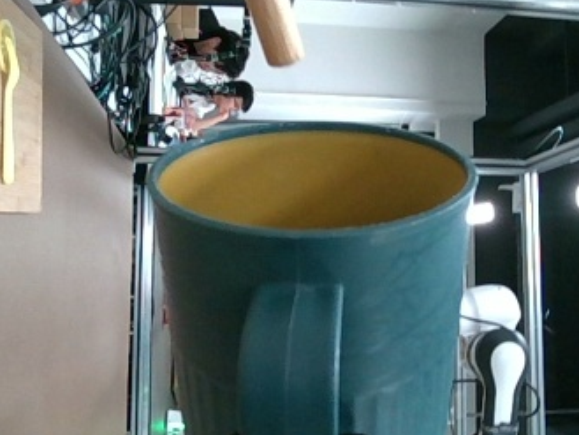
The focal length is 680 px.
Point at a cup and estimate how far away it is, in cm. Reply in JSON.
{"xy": [312, 240], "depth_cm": 13.8}
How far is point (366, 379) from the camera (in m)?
0.155
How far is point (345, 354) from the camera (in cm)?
15.1
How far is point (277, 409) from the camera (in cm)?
12.6
